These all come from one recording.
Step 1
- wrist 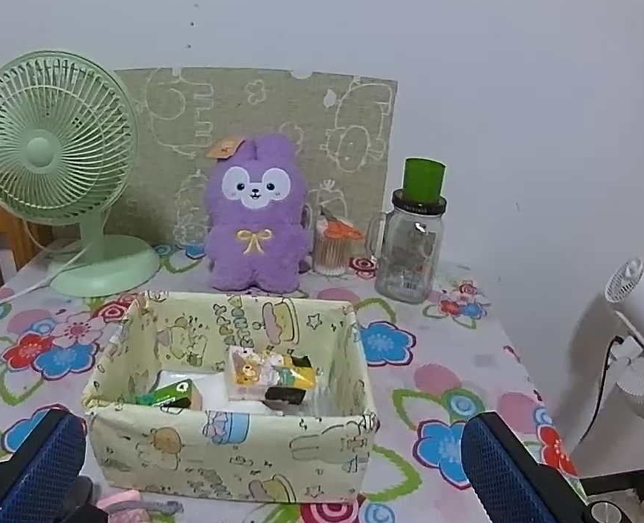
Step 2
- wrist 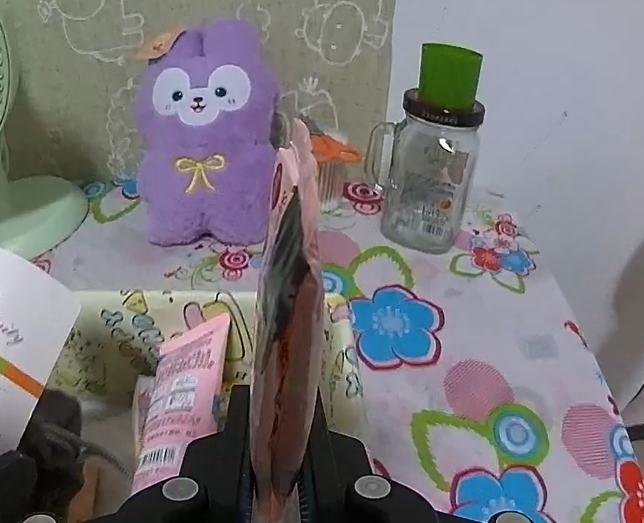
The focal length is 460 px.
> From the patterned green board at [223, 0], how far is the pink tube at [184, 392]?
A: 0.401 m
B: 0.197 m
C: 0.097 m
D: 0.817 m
A
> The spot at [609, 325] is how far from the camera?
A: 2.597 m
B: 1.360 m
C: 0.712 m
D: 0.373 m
C
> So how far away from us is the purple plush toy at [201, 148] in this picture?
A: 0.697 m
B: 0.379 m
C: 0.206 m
B
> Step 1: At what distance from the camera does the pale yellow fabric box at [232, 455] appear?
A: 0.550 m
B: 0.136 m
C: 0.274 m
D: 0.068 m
C
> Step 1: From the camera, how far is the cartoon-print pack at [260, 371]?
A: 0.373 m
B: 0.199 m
A
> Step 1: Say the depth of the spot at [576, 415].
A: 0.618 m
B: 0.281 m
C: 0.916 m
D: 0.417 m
C
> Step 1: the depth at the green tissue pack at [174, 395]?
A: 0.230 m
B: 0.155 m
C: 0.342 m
C
